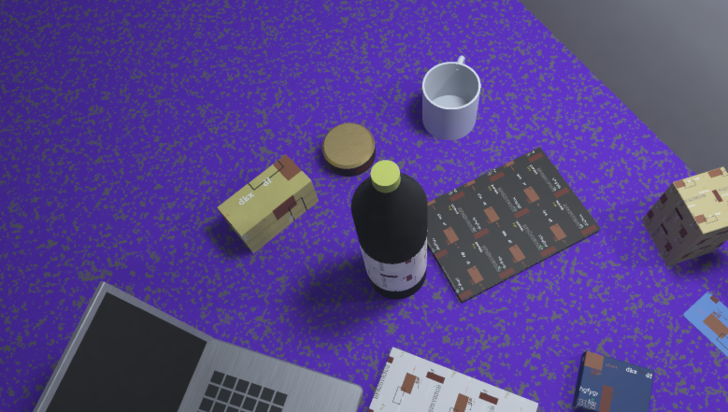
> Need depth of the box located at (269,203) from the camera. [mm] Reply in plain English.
The estimated depth of the box located at (269,203) from the camera is 882 millimeters.
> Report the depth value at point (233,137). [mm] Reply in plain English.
The range from the camera to point (233,137) is 1022 millimeters.
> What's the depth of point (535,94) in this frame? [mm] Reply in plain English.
Looking through the camera, point (535,94) is about 1006 millimeters away.
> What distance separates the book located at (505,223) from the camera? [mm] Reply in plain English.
The distance between the camera and the book located at (505,223) comes out to 902 millimeters.
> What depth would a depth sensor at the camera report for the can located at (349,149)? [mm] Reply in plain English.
From the viewpoint of this photo, the can located at (349,149) is 952 millimeters away.
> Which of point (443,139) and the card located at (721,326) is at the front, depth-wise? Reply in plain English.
Of point (443,139) and the card located at (721,326), the lower depth value goes to the card located at (721,326).
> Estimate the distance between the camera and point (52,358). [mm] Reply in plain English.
The picture puts point (52,358) at a depth of 888 millimeters.
